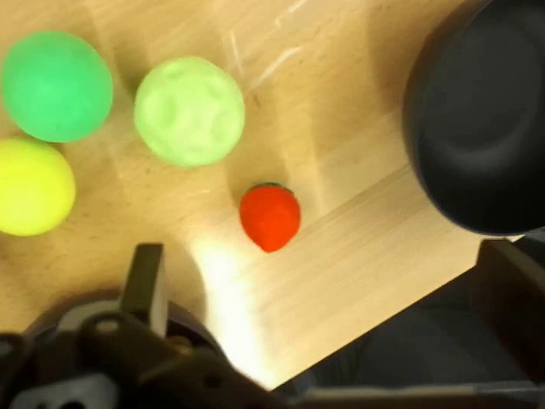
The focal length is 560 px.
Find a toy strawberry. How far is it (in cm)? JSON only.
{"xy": [269, 218], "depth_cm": 37.4}
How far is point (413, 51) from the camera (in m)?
0.373
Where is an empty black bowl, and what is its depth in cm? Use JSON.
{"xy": [541, 99], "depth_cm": 39.6}
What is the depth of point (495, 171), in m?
0.412
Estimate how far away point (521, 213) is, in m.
0.387
